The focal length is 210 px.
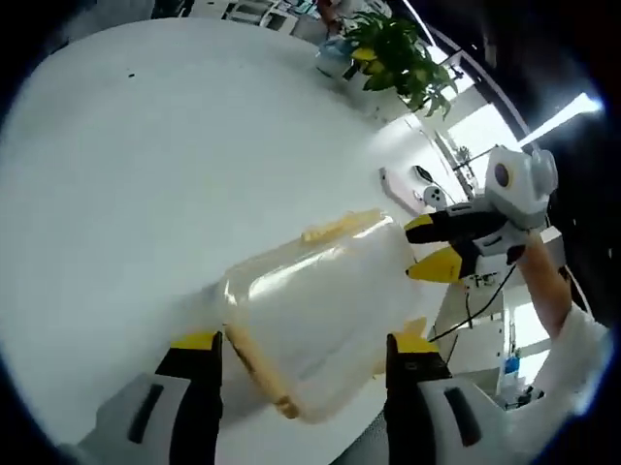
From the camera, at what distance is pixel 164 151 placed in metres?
0.159

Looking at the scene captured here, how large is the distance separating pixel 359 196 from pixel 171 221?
258mm

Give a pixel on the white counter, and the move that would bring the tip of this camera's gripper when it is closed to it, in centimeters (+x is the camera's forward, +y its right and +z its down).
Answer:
(146, 174), offset (1.8, -14.9, -11.1)

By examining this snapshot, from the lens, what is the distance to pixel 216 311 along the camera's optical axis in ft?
0.474

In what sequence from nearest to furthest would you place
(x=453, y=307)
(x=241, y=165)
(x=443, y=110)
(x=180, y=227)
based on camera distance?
1. (x=180, y=227)
2. (x=241, y=165)
3. (x=443, y=110)
4. (x=453, y=307)

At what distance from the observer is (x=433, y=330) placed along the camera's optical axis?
1.647 meters

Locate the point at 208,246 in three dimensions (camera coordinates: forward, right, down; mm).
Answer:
(159, -84, 6)

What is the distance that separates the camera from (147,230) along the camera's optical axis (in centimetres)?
13.2

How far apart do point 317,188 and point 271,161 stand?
0.226ft

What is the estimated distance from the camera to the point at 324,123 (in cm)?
34.1

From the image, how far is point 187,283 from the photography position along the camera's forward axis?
5.48 inches

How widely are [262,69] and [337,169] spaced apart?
0.293 metres

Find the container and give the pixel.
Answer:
(320,320)

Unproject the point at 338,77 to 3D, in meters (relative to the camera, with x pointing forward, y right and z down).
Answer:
(0.518, 0.101, -0.539)

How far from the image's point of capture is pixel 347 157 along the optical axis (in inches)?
13.18

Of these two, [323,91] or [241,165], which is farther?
[323,91]

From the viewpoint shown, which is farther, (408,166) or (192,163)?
(408,166)

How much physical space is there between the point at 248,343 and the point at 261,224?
0.421ft

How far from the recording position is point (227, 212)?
18.0cm
